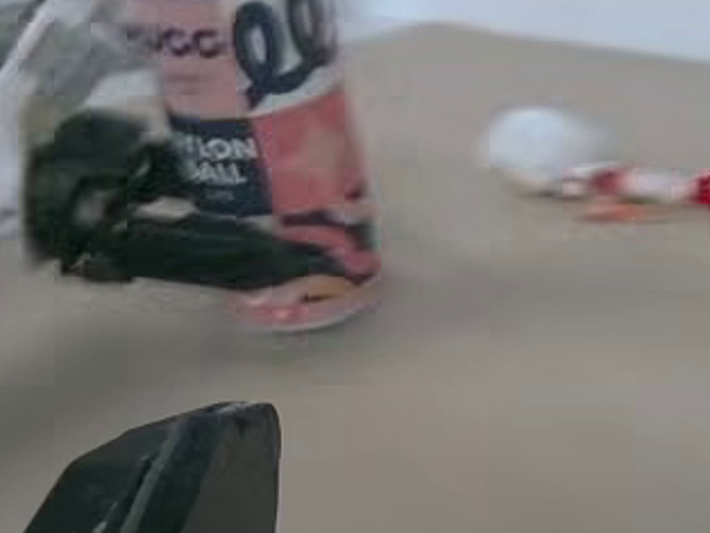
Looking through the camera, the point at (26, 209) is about 34 cm away.
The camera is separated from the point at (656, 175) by 44 cm.
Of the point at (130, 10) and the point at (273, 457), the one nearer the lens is the point at (273, 457).
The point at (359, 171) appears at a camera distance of 36 cm.
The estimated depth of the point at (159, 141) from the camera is 37 cm.
